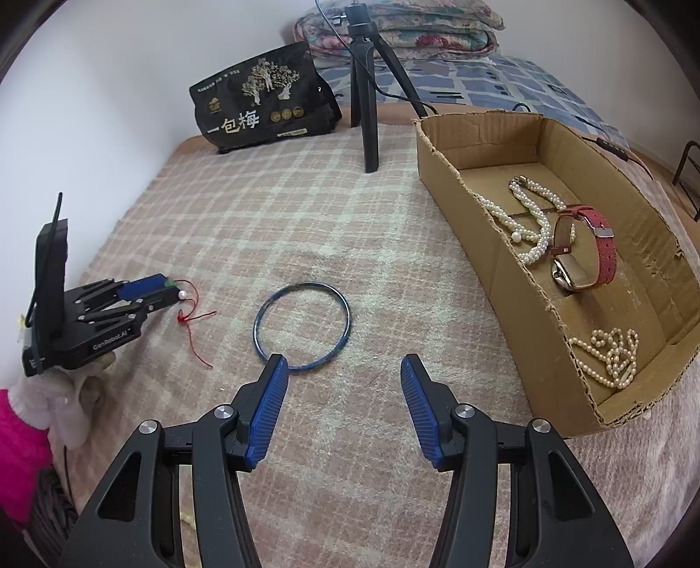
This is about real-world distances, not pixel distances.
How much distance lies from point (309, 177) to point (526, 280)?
251mm

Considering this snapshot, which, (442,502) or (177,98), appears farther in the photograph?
(177,98)

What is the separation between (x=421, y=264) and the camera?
0.613 ft

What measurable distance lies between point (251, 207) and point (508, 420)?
11.78 inches

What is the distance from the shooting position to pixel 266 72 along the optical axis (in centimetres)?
27.5

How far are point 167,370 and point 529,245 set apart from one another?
31.1cm

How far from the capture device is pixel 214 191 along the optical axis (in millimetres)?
323

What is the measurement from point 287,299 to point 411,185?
0.157m

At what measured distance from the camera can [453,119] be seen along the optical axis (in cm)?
19.6

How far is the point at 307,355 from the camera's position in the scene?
0.555 ft

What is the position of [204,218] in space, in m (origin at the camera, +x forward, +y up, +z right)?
(0.289, 0.088, -0.171)

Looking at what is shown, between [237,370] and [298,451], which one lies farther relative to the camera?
[237,370]

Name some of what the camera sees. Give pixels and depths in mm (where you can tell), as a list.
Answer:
- cardboard box [516, 284]: 111 mm
- bangle [302, 327]

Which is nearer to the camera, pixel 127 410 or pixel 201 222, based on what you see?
pixel 127 410

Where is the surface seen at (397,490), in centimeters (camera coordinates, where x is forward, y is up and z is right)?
(11.3, -10.8, 2.8)

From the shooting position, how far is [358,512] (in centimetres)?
11.0

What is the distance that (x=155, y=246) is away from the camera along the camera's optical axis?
0.288m

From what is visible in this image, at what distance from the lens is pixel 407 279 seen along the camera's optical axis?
7.21 inches
